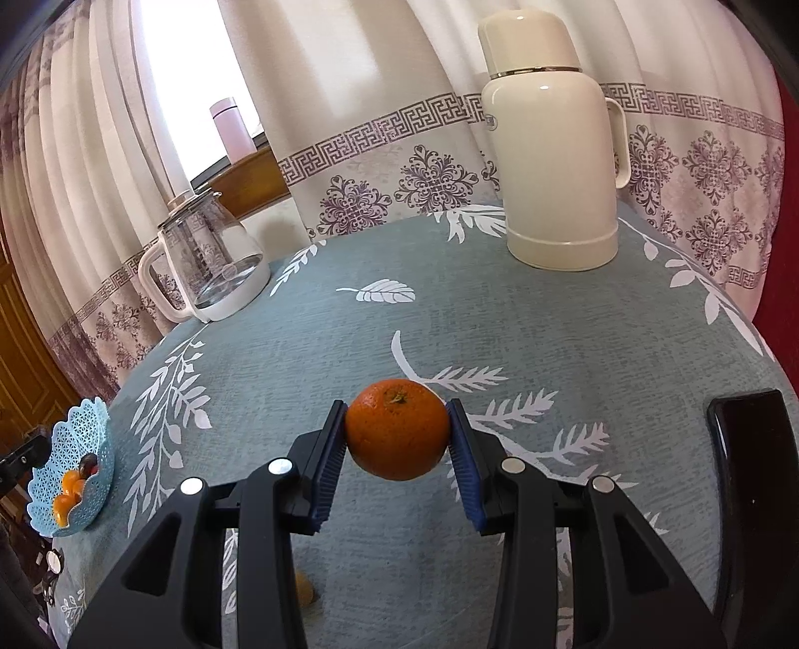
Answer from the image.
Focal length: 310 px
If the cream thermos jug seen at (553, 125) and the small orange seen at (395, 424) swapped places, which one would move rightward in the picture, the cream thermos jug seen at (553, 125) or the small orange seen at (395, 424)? The small orange
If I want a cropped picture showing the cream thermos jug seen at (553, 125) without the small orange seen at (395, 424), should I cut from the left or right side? Left
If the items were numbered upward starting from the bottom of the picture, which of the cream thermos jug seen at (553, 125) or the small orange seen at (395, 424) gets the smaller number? The small orange
